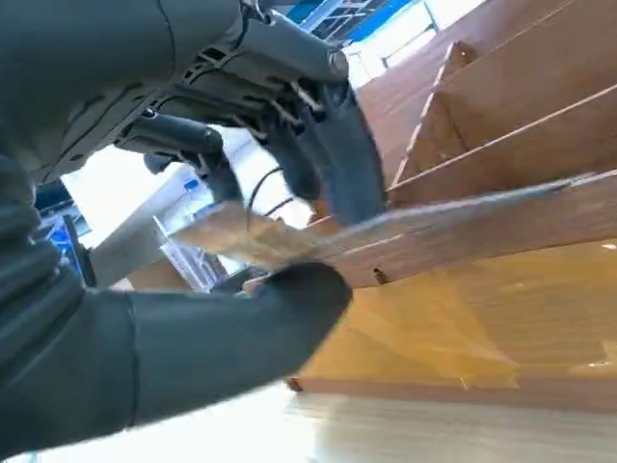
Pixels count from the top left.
Now determine: the spot at (429,51) or the spot at (455,232), which is farther from the camera?
The spot at (429,51).
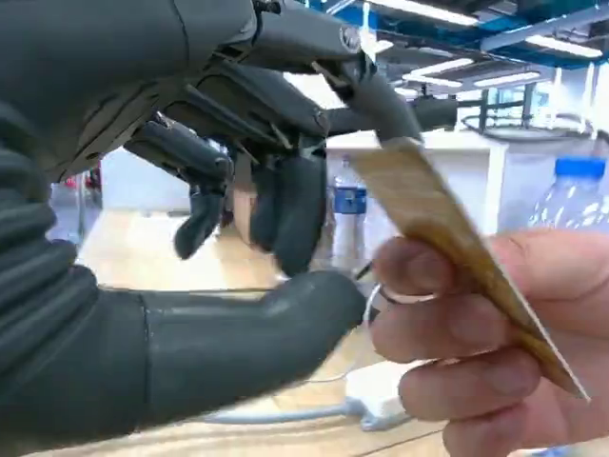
Now determine: the spot at (356,403) or the spot at (354,232), which is farther from the camera?
The spot at (354,232).
